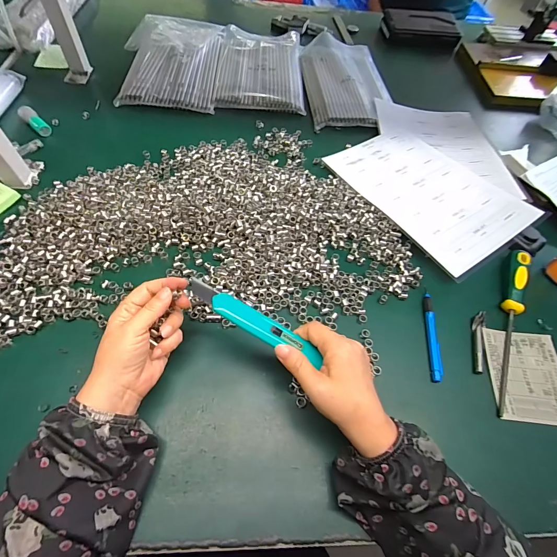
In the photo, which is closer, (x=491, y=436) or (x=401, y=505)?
(x=401, y=505)

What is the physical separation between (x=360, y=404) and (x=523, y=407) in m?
0.24

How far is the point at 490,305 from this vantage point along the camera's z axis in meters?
0.45

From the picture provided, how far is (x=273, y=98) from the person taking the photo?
660 millimetres

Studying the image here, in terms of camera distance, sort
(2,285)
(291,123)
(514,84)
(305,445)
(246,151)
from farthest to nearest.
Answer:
(514,84) → (291,123) → (246,151) → (2,285) → (305,445)

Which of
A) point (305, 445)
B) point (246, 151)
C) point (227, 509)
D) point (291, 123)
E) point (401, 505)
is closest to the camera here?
point (401, 505)

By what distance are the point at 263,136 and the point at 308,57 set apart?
312 mm

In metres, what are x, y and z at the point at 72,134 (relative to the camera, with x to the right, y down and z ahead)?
(-0.372, -0.260, 0.580)

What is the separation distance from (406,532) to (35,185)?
2.112 feet

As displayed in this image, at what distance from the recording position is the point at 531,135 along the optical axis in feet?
2.52

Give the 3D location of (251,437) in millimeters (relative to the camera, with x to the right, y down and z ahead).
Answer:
(-28, 165, 333)

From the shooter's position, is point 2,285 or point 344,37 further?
point 344,37

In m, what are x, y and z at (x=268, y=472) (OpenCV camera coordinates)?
(-0.010, 0.192, 0.317)

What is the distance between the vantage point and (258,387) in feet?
1.18

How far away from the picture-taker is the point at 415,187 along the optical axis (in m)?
0.54

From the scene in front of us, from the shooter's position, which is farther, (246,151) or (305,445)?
(246,151)

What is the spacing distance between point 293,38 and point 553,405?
903mm

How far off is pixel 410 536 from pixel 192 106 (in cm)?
72.0

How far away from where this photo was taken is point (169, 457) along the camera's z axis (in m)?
0.32

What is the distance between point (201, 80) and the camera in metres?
0.66

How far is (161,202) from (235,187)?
11.2cm

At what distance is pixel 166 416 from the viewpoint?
336 millimetres

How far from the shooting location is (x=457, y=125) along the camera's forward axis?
68.9 cm
